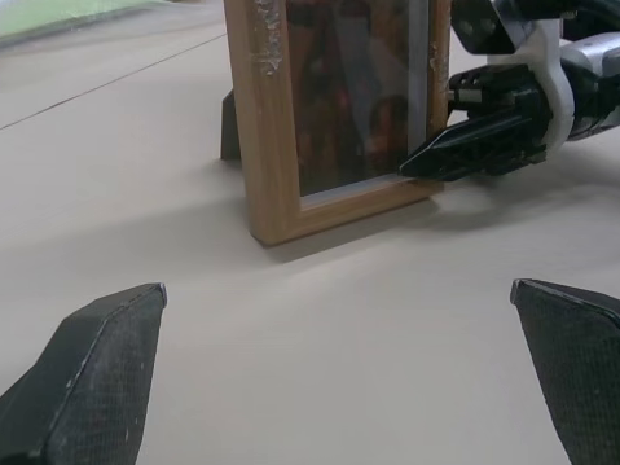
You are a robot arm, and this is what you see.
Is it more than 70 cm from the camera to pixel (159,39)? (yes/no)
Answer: no
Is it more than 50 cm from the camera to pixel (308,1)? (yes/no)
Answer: no
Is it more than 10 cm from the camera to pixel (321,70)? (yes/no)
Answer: yes
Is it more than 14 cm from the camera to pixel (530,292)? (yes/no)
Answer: no
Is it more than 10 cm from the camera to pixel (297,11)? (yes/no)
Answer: yes
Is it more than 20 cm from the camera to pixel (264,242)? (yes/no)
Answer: yes
